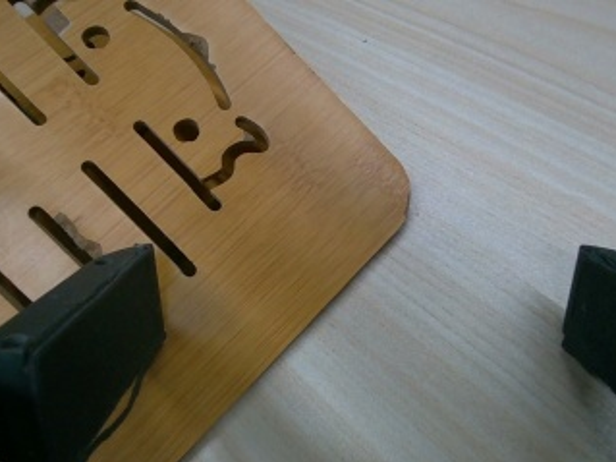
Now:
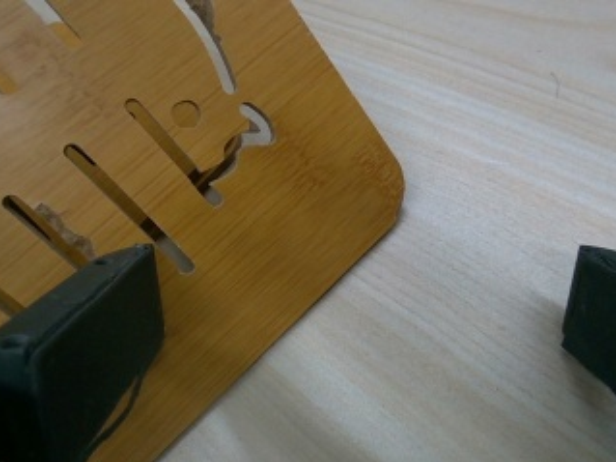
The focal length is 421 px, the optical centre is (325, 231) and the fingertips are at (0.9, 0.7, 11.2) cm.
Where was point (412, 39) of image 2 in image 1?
[485, 46]
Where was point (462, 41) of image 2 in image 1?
[542, 54]
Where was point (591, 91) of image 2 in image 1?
out of view
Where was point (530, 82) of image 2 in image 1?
out of view
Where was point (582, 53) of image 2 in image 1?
out of view
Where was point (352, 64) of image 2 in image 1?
[416, 66]
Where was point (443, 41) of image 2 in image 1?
[520, 52]
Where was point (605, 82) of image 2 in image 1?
out of view
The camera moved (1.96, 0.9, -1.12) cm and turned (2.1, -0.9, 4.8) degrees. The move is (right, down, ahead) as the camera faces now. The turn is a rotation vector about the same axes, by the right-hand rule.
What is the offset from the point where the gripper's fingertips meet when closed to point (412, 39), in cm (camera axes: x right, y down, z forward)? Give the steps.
Same point in image 1: (485, 46)
Lens distortion: small
With the camera's turn undone = (485, 46) rotated by (-2.1, 0.9, -4.8) degrees = (475, 50)
Disparity in x = 475 - 412 = 63 px
Pixels from centre = 475 - 325 = 150 px
Depth = (focal length * move right - pixels from centre * move ahead) / disparity = (421 * 1.96 - 150 * (-1.12)) / 63 = (825.16 - (-168)) / 63 = 993.16 / 63 = 15.8 cm
Right of the camera = (x - centre x) * depth / focal length = (412 - 325) * 15.8 / 421 = 3.3 cm
Down from the camera = (y - centre y) * depth / focal length = (39 - 231) * 15.8 / 421 = -7.2 cm
Offset = (right, down, depth) - fingertips = (3.3, -7.2, 15.8) - (0.9, 0.7, 11.2) = (2.4, -7.9, 4.6) cm
If I closed now, would that point be between the fingertips? no
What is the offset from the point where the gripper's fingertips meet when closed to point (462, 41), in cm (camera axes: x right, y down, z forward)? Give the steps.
Same point in image 1: (542, 54)
Lens distortion: small
With the camera's turn undone = (542, 54) rotated by (-2.1, 0.9, -4.8) degrees = (532, 53)
Disparity in x = 532 - 462 = 70 px
Pixels from centre = 532 - 325 = 207 px
Depth = (focal length * move right - pixels from centre * move ahead) / disparity = (421 * 1.96 - 207 * (-1.12)) / 70 = (825.16 - (-231.84)) / 70 = 1057 / 70 = 15.1 cm
Right of the camera = (x - centre x) * depth / focal length = (462 - 325) * 15.1 / 421 = 4.9 cm
Down from the camera = (y - centre y) * depth / focal length = (41 - 231) * 15.1 / 421 = -6.8 cm
Offset = (right, down, depth) - fingertips = (4.9, -6.8, 15.1) - (0.9, 0.7, 11.2) = (4.0, -7.5, 3.9) cm
If I closed now, would that point be between the fingertips? no
